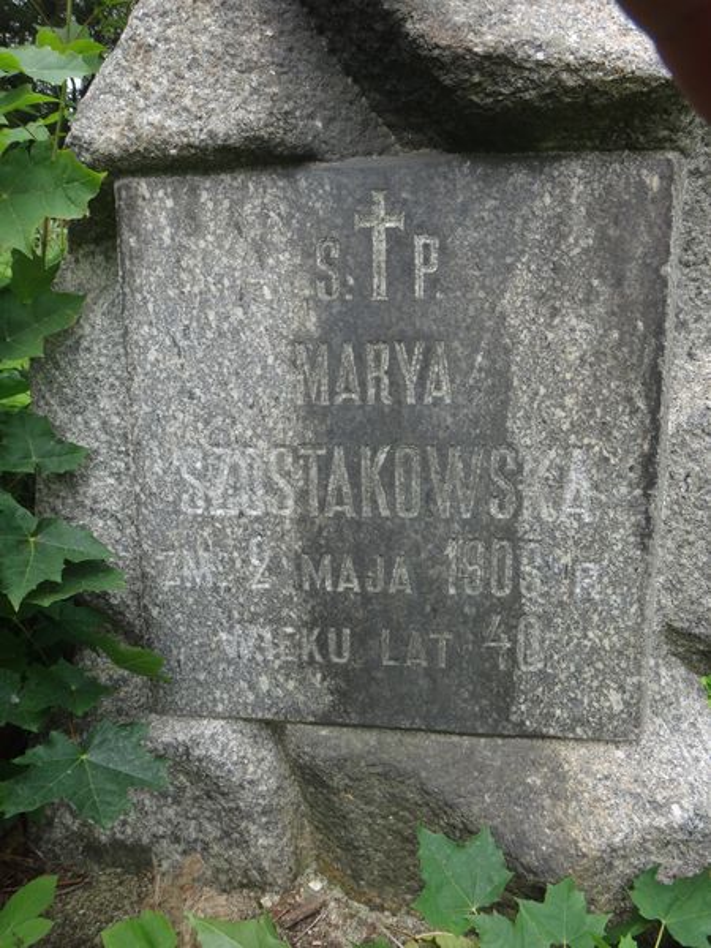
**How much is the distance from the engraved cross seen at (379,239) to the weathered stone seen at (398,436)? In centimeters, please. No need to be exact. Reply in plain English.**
Just about 17 centimeters.

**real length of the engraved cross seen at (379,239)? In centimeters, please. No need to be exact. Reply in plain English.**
It's 9 centimeters long.

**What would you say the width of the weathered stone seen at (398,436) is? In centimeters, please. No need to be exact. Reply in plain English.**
It's about 44 centimeters across.

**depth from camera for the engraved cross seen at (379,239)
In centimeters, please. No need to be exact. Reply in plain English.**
Somewhere near 110 centimeters.

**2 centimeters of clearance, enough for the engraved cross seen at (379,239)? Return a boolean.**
false

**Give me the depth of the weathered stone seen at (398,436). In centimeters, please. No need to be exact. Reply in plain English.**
About 113 centimeters.

